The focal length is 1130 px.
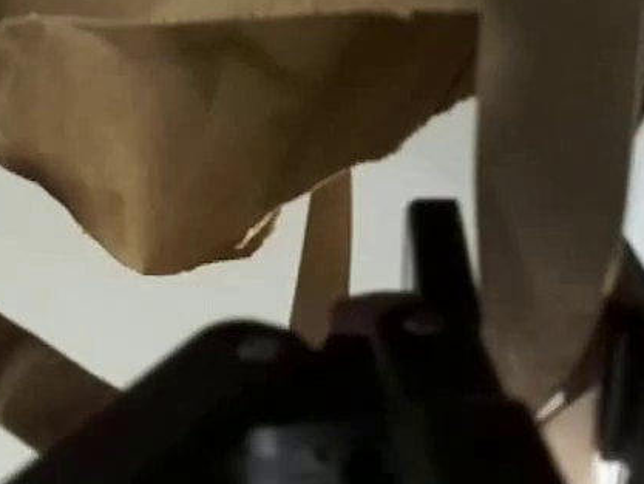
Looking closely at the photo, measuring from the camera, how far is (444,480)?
9.5 cm

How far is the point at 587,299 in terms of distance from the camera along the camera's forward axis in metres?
0.129

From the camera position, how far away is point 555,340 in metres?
0.131

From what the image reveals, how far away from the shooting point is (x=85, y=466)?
10.3 centimetres

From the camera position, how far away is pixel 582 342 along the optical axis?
0.431 ft

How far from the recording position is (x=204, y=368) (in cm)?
11.8

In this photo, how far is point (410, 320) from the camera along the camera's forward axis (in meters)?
0.130

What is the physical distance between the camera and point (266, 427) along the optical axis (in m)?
0.114

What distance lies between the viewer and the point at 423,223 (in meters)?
0.160
